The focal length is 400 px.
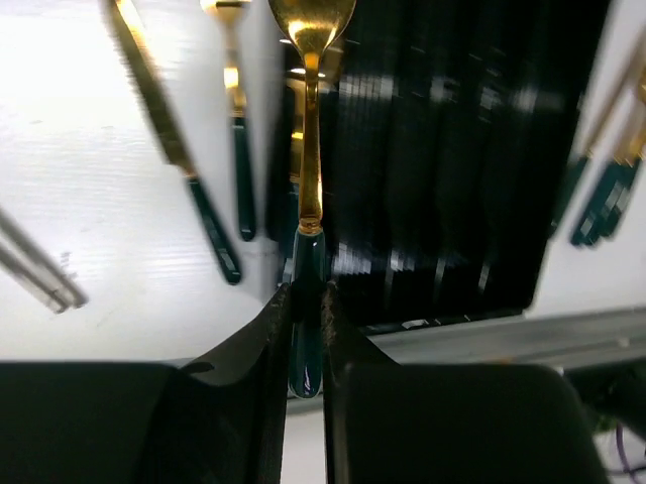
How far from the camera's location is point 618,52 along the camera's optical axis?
324 millimetres

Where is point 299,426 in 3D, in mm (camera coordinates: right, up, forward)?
(-3, -24, 52)

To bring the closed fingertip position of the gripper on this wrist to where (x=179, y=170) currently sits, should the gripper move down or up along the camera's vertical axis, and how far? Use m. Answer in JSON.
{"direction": "up", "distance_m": 0.064}

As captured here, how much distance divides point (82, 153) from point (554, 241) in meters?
0.396

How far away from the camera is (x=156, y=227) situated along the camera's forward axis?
10.27 inches

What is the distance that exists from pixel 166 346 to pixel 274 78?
0.672 ft

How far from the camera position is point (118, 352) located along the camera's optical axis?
0.283 m

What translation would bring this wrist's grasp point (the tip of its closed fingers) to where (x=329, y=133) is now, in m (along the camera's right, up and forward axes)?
(0.010, 0.092, 0.117)

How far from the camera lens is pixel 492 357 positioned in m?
0.409

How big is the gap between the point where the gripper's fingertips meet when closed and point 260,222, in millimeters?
137

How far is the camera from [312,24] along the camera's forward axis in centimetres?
15.2

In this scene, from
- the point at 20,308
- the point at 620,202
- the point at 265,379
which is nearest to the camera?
the point at 265,379

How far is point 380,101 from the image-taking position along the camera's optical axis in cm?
26.9

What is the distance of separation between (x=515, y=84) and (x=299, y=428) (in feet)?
1.032

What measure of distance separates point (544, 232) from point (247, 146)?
23.3 centimetres

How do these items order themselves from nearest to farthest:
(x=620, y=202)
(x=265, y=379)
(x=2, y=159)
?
(x=265, y=379), (x=2, y=159), (x=620, y=202)

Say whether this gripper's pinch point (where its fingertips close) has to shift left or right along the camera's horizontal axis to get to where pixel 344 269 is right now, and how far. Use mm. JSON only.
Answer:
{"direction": "right", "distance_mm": 23}

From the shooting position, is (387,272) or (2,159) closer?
(2,159)

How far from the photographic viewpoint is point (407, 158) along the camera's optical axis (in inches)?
11.44

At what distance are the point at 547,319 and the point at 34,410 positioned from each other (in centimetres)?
46.8

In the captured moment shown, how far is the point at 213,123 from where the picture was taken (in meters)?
0.249

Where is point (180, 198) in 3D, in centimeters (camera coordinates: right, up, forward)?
(-9.4, 3.1, 25.9)

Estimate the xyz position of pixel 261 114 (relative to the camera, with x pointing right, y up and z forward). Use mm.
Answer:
(-40, 85, 256)

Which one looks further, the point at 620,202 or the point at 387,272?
the point at 620,202

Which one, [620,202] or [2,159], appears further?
[620,202]

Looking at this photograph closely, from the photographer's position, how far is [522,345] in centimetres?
41.8

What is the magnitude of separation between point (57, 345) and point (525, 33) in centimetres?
39.2
